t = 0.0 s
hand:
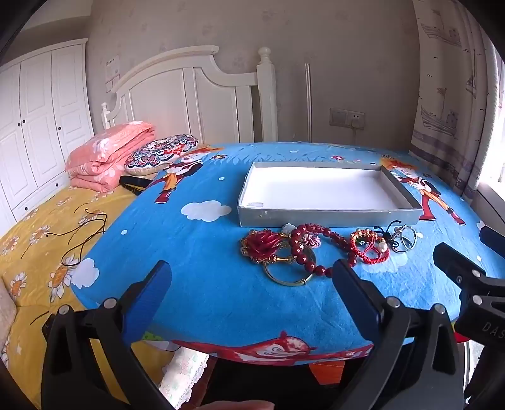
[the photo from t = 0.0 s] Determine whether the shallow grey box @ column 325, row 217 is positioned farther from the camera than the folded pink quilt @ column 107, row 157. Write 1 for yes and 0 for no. 0
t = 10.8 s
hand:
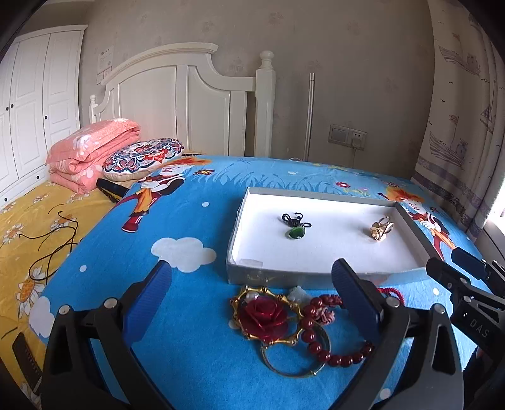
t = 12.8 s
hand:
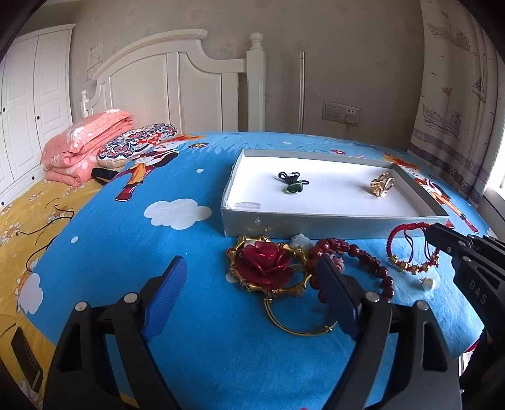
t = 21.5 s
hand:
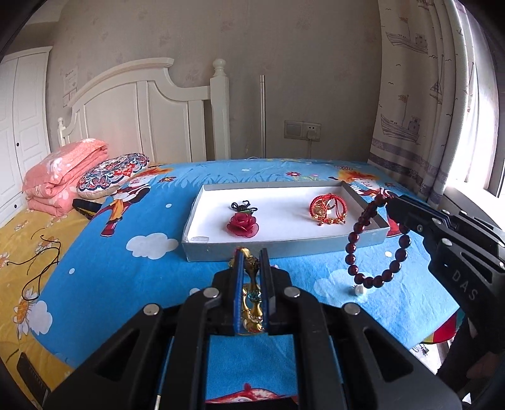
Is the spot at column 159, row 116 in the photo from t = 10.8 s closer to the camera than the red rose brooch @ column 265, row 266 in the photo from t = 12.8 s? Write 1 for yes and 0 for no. 0
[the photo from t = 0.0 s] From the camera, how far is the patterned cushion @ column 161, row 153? Roughly 0.72 meters.
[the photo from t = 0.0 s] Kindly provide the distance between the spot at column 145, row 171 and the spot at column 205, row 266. Roughly 0.65 meters.
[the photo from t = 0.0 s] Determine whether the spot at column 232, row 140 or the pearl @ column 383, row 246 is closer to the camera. The pearl @ column 383, row 246.
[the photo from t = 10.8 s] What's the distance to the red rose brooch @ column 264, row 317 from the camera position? Roughly 0.14 meters.
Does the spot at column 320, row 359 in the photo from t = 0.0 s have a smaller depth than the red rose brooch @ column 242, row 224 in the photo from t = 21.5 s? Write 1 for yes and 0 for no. 1
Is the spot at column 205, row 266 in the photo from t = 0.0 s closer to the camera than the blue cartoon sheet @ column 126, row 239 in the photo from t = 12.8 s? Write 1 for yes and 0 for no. 0
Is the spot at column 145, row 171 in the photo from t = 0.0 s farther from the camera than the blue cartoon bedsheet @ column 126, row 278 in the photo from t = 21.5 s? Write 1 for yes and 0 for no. 1
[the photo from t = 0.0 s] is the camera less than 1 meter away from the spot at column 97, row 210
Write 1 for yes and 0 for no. 1
